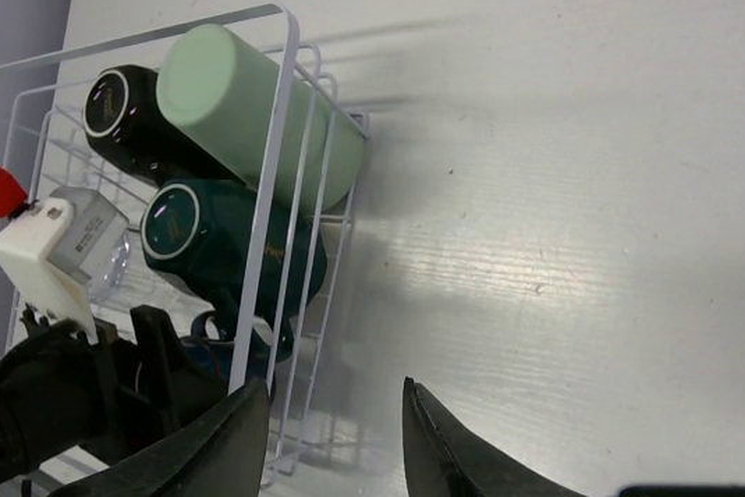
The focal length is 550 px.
**Question:** To push the green mug at pixel (197, 219) off the nearer of the photo's left and right edges, which side of it do I poke, right or left?
**Answer:** right

**Question:** From which side should air be blown at the mint green tumbler at pixel (216, 87) to move it toward the photo's middle, right or left?
**Answer:** left

